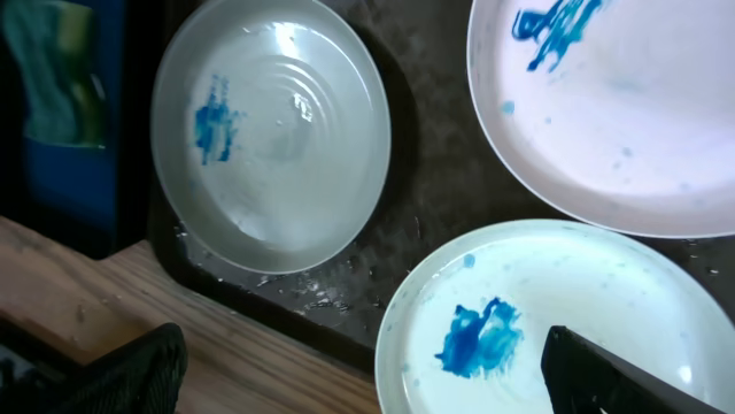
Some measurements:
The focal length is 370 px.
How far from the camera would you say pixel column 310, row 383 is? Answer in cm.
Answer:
28.6 centimetres
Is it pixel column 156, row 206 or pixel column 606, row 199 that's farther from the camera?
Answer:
Pixel column 156, row 206
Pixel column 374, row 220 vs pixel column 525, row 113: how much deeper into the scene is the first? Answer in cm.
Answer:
5.1 centimetres
